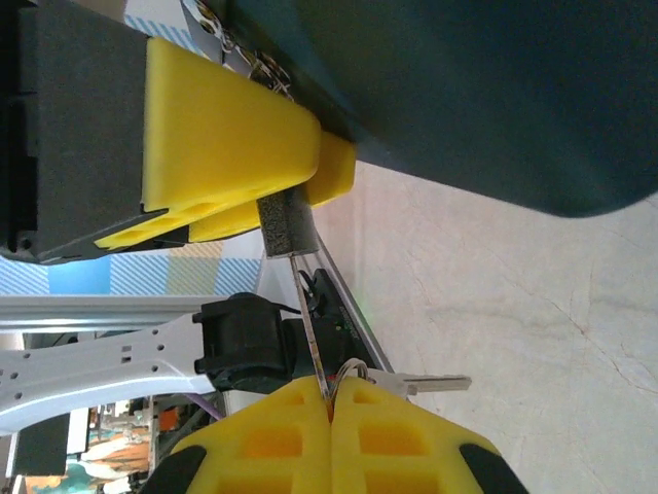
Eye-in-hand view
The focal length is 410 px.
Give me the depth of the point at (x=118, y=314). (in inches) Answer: 26.6 inches
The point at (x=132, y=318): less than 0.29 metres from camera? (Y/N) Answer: N
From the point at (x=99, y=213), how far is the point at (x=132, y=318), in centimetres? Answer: 66.7 centimetres
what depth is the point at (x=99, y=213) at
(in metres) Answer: 0.085 metres
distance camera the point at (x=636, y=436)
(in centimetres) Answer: 18.6 centimetres
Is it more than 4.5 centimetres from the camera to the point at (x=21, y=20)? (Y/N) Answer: Y
